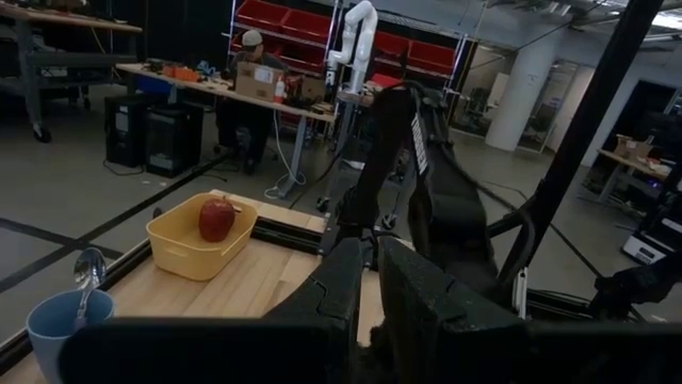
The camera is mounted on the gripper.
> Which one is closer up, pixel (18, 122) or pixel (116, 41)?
pixel (18, 122)
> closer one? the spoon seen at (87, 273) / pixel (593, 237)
spoon seen at (87, 273)
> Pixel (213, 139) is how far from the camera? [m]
3.82
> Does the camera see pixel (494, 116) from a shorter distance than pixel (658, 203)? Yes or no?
No
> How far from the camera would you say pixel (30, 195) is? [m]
2.27
